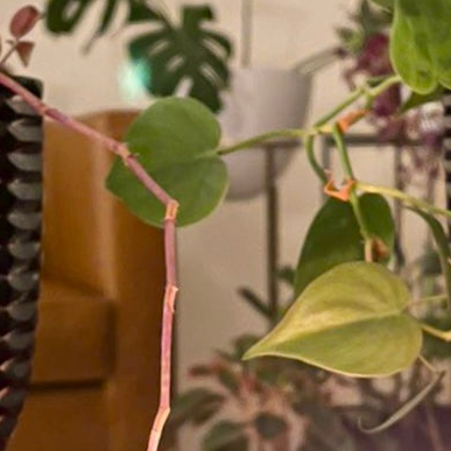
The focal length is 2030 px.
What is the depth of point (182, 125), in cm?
76.3
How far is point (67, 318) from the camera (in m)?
2.482
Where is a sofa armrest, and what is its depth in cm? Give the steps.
Location: (107, 267)
Edge pixels: (84, 118), (141, 445)
Span in the image = √((141 - 84)² + (445 - 118)²) = 332 px
True span ≈ 42.0 cm
Depth = focal length × true span / span in the image = 2030 × 42.0 / 332 = 256.8 cm
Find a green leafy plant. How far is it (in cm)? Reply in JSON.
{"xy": [442, 49], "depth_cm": 72.3}
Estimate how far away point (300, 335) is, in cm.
66.9
